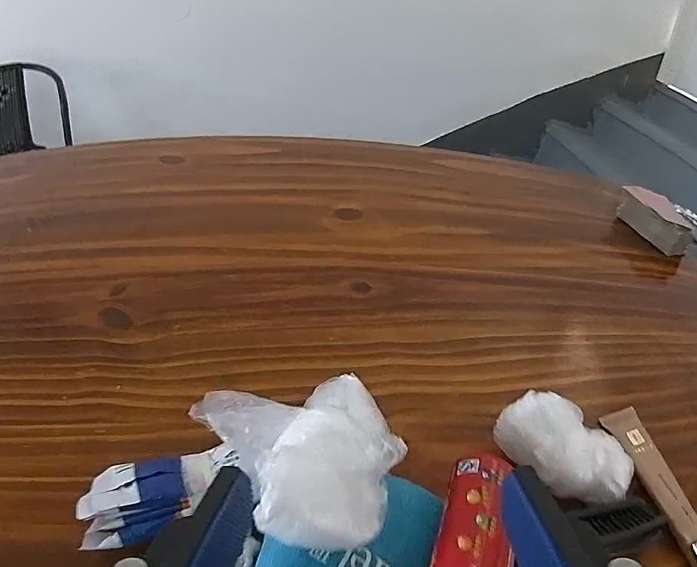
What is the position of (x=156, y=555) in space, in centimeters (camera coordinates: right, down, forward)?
(-3.7, 4.9, 7.3)

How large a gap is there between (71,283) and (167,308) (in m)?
0.09

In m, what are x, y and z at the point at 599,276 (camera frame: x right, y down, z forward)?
(0.244, -0.014, 0.420)

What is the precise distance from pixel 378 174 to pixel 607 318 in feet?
0.94

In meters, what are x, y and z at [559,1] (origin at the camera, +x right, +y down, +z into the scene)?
(0.775, -1.119, 1.468)

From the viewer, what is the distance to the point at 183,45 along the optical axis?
1.48 meters

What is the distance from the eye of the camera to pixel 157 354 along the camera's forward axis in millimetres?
267

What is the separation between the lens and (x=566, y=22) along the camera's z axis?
1.52 metres

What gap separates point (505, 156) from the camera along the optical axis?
73.71 inches

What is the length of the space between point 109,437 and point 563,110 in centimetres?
201.6

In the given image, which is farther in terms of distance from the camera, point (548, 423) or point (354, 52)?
point (354, 52)

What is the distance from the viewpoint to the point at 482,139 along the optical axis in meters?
1.83

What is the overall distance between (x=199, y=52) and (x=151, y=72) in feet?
0.62

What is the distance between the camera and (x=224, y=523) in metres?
0.09

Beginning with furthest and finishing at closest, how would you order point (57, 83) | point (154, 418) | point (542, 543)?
point (57, 83), point (154, 418), point (542, 543)

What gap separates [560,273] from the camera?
0.41 meters

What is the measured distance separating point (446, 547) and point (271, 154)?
0.47 metres

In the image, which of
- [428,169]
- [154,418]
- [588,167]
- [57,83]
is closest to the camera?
[154,418]

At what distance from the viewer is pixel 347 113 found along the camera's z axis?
1718mm

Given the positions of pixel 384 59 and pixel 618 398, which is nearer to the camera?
pixel 618 398

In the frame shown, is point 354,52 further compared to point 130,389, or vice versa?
point 354,52

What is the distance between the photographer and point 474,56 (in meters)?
1.61

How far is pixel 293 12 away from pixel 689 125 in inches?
61.17
